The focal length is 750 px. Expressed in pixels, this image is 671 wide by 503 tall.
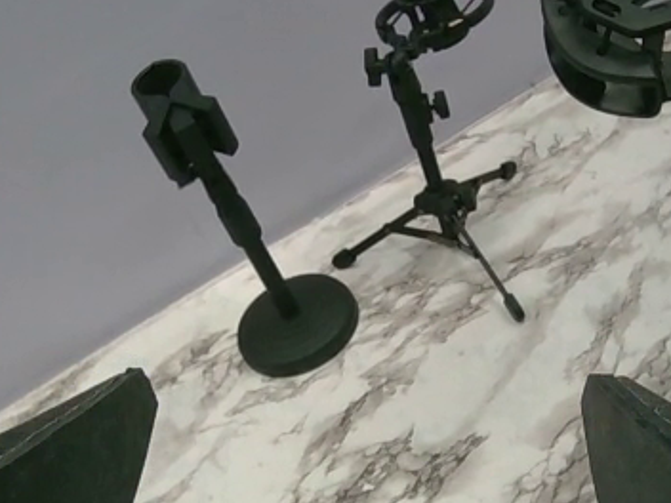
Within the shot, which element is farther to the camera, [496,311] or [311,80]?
[311,80]

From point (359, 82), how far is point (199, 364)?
0.308m

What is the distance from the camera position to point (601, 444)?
0.131 meters

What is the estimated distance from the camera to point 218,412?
62.4 centimetres

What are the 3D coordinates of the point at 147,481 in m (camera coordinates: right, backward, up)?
(-0.148, -0.593, -0.182)

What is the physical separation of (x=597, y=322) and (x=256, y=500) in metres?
0.289

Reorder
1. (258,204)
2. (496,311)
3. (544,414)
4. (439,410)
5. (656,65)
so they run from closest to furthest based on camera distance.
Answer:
(656,65) < (544,414) < (439,410) < (496,311) < (258,204)

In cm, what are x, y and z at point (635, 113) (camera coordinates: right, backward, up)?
(11.9, -29.0, 5.5)

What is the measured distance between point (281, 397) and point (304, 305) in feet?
0.288

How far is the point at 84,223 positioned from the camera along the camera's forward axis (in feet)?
2.243

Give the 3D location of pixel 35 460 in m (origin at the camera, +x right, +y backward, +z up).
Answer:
(-0.042, -0.107, -0.030)

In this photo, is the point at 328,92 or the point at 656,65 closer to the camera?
the point at 656,65

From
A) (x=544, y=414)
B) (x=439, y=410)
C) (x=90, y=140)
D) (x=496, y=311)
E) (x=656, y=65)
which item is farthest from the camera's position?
(x=90, y=140)

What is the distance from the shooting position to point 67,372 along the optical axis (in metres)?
0.732

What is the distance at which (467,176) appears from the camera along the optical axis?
746 mm

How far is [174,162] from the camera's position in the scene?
514 mm

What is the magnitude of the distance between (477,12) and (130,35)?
278 mm

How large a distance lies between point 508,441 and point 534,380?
5.5 cm

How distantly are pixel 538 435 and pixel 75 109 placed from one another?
1.469ft

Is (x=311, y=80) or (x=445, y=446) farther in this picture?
(x=311, y=80)

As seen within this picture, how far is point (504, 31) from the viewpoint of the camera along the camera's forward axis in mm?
784

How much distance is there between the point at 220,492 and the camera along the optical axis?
0.562 m

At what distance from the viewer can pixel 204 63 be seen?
0.666 metres
